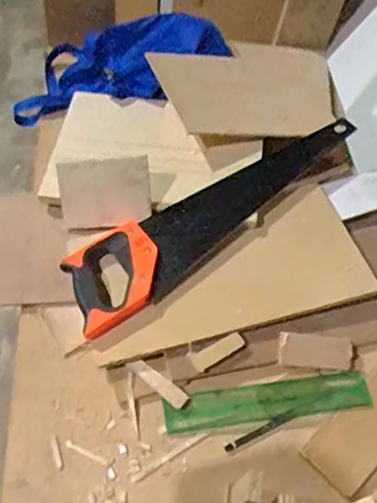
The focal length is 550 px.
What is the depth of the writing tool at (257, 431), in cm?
67.7
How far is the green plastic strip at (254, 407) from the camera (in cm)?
69.2
